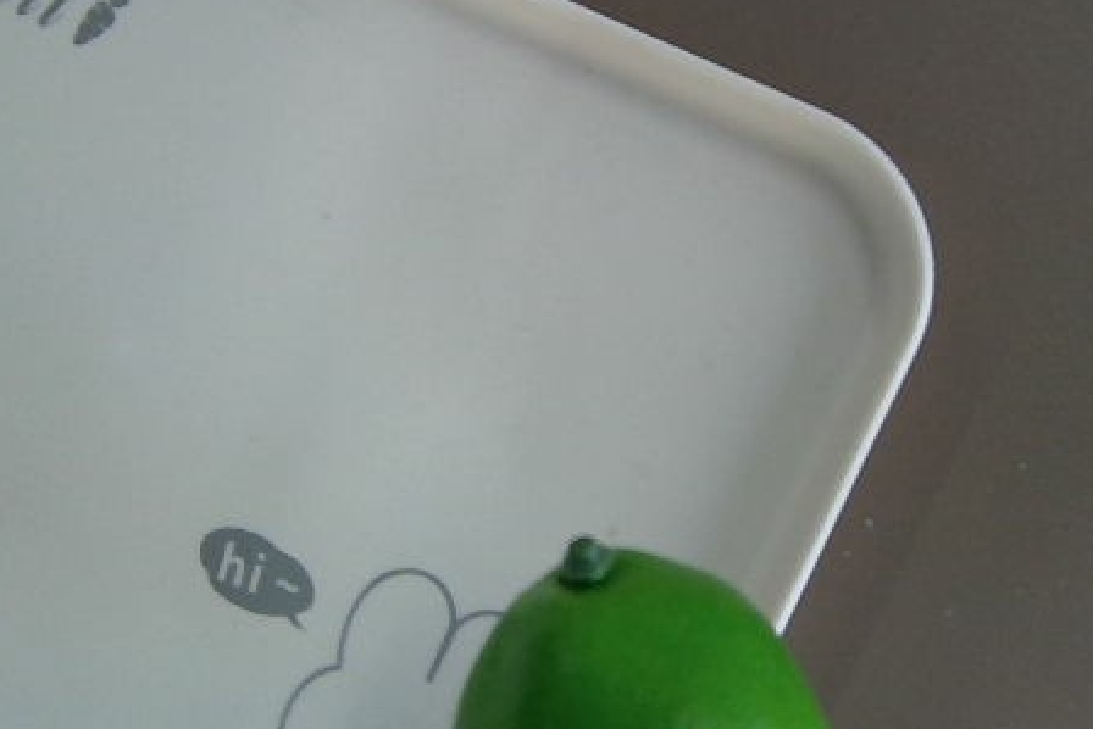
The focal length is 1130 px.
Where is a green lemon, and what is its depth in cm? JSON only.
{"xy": [635, 710], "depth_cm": 13.3}
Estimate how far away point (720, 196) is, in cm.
23.5
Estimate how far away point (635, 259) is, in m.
0.24
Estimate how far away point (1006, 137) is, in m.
0.23
